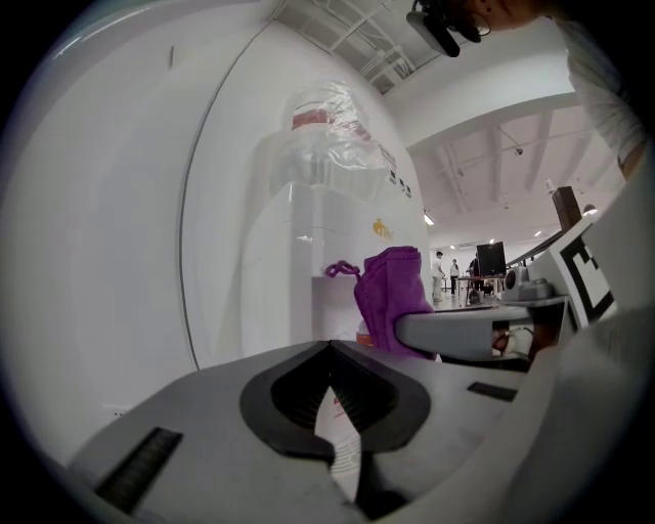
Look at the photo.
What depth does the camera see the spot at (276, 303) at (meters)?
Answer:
~0.144 meters
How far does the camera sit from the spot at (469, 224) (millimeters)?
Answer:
~4575 millimeters
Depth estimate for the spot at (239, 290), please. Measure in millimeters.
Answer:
~342 millimeters
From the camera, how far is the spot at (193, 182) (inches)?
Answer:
~11.0 inches
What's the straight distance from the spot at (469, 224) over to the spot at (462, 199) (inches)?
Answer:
~56.1 inches
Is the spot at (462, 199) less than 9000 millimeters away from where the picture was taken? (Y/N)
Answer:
Y
